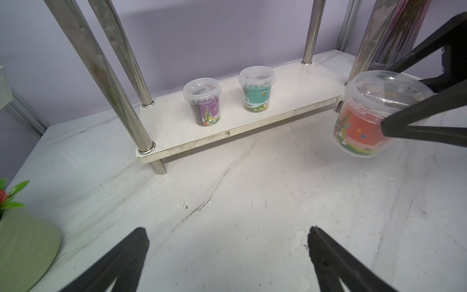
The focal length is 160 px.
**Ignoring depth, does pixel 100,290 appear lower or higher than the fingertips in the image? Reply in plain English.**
In the image, pixel 100,290 appears lower than the fingertips.

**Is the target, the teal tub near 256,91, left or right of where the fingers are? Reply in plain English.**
Aligning the TCP with the teal tub near 256,91 requires a shift to the right.

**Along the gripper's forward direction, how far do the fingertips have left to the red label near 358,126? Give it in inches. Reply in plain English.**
The approach depth from the fingertips to the red label near 358,126 is about 3.7in.

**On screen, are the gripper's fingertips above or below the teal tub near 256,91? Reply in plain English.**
In the photo, the gripper's fingertips are below the teal tub near 256,91.

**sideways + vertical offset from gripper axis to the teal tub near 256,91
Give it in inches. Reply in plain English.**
To center the teal tub near 256,91 on the tool axis, the gripper moves 2.0in to the right and 1.3in up.

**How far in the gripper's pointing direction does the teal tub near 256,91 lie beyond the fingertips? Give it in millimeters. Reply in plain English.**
The fingertips would come level with the teal tub near 256,91 after a forward move of 251mm.

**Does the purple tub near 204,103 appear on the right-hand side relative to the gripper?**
no

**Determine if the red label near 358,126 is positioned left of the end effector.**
no

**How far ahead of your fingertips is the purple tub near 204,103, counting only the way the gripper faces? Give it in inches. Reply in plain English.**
In the gripper's forward direction, the gap from the tips to the purple tub near 204,103 measures 8.7in.

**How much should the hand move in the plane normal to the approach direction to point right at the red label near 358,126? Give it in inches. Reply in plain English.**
To center the red label near 358,126 on the tool axis, the gripper moves 5.2in to the right and 1.1in up.

